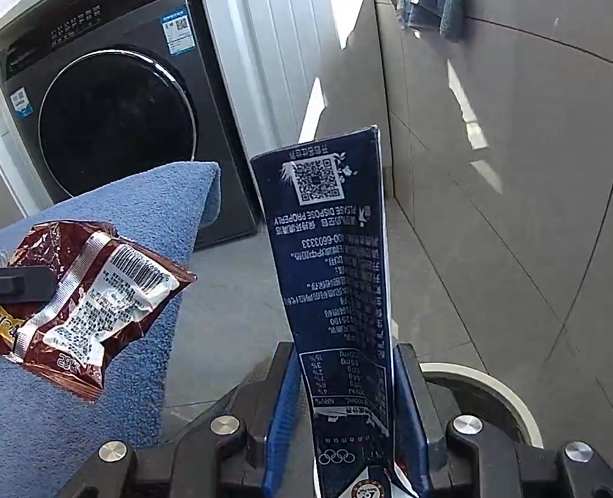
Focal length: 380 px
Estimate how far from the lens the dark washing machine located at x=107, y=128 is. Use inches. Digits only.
33
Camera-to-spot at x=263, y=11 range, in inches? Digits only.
30
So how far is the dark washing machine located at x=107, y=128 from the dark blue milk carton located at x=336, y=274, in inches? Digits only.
38
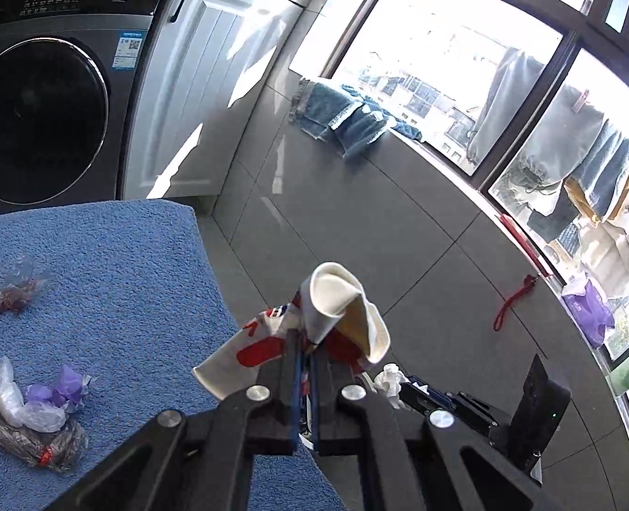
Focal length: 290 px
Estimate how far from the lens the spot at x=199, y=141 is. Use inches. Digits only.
34
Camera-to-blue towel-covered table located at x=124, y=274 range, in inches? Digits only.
11
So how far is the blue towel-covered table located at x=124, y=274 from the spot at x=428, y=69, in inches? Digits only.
38
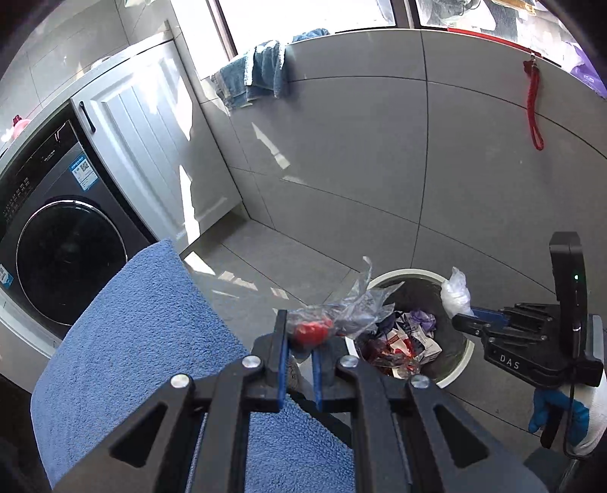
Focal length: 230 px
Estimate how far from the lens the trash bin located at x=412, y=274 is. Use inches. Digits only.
17
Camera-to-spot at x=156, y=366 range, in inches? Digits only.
8
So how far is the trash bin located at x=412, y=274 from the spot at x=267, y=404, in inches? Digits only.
17
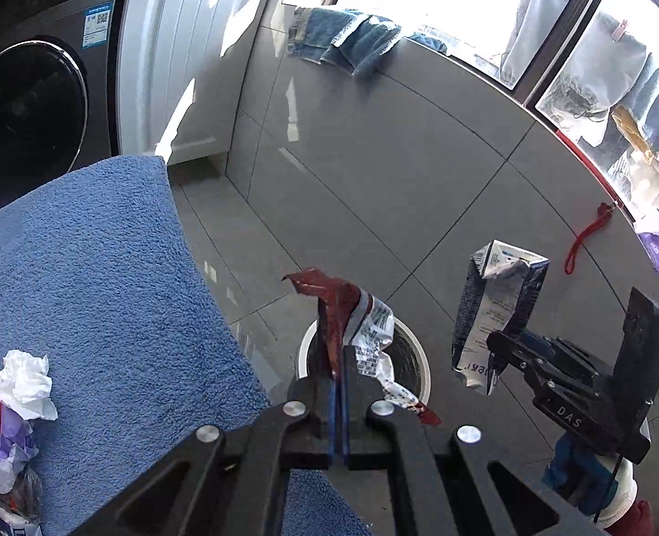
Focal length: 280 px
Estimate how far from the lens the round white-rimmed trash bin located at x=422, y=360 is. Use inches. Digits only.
19
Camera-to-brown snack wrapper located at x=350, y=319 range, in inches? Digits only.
6
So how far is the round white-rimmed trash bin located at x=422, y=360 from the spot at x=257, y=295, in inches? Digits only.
19
